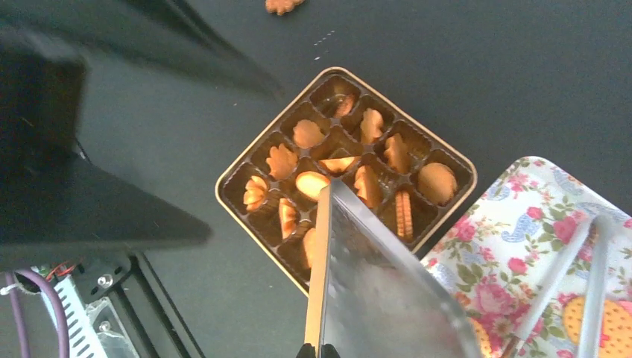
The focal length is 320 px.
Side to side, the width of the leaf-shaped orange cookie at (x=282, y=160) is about 3.0 centimetres.
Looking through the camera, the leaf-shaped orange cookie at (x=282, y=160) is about 33.2 centimetres away.
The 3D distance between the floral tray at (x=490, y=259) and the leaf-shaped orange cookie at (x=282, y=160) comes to 22.2 centimetres.
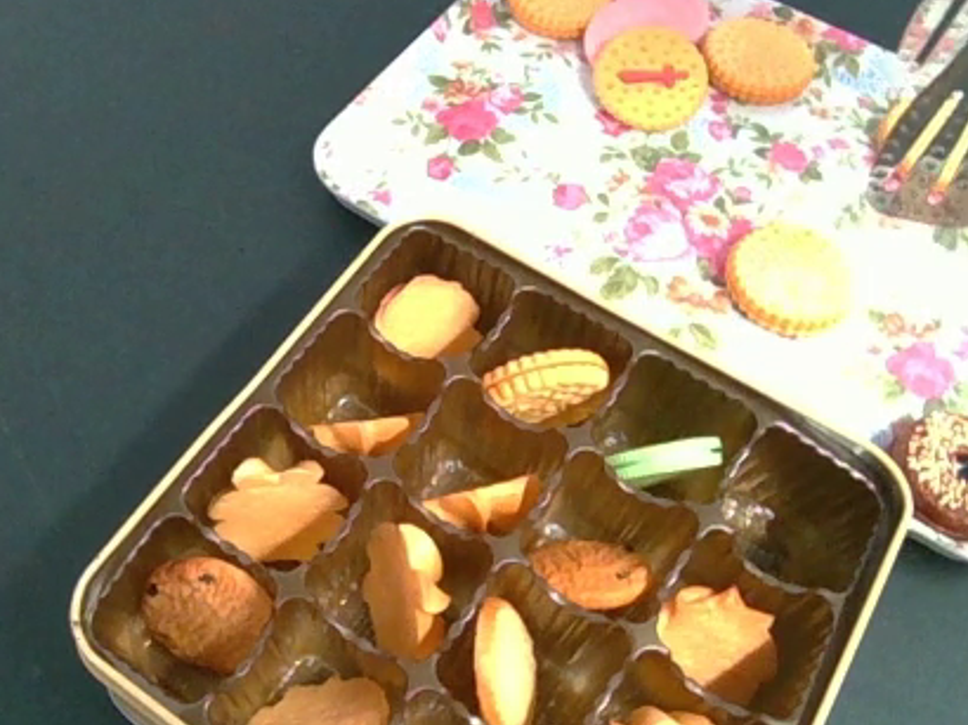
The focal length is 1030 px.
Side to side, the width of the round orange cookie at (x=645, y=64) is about 4.8 centimetres.
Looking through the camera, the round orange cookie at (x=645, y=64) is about 43.8 centimetres away.
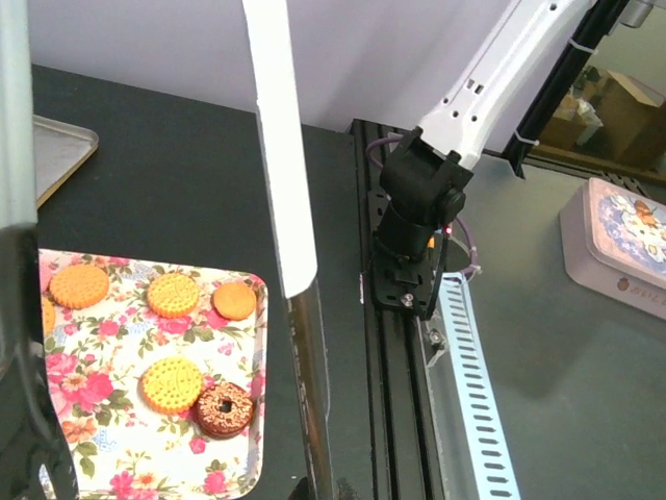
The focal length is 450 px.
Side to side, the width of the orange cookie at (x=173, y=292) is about 4.5 centimetres.
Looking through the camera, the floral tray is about 33.0 centimetres away.
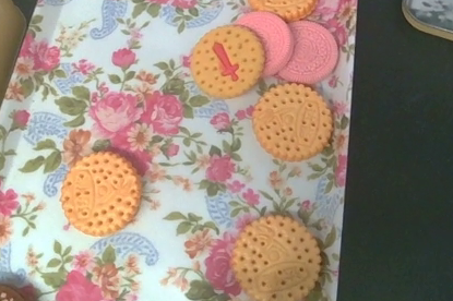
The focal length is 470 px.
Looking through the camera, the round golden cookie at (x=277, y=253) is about 25.7 centimetres away.
